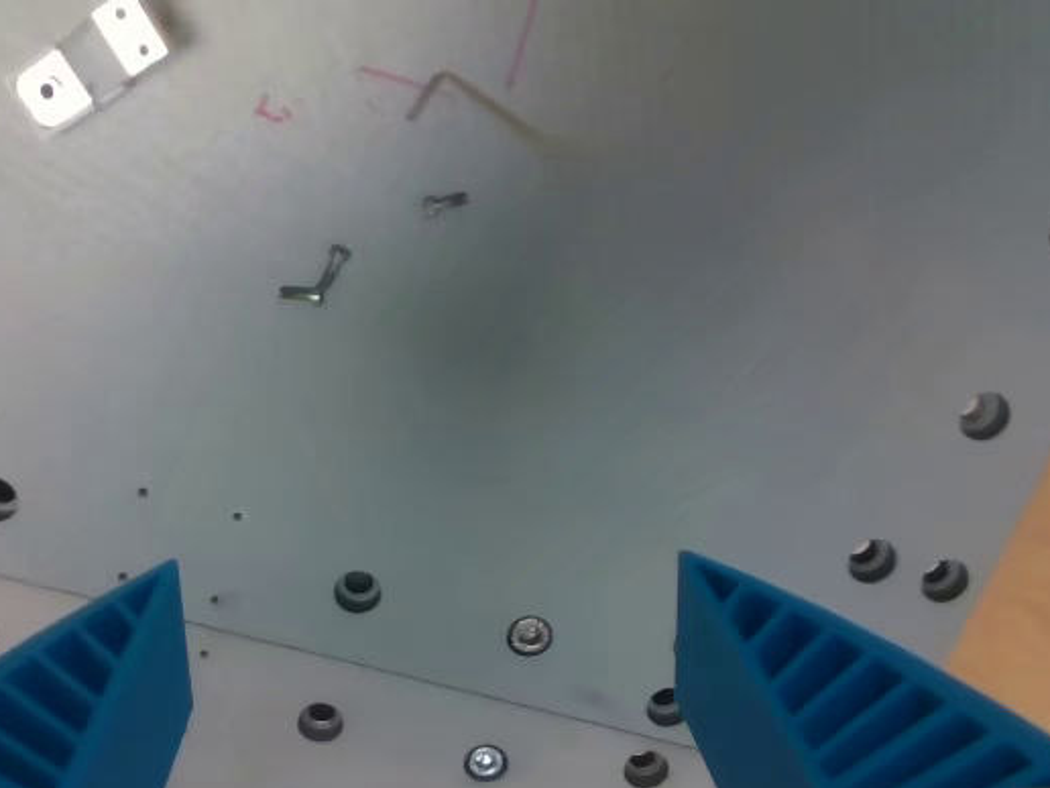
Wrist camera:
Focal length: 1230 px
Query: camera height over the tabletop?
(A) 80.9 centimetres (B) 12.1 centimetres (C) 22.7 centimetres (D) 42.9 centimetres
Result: D
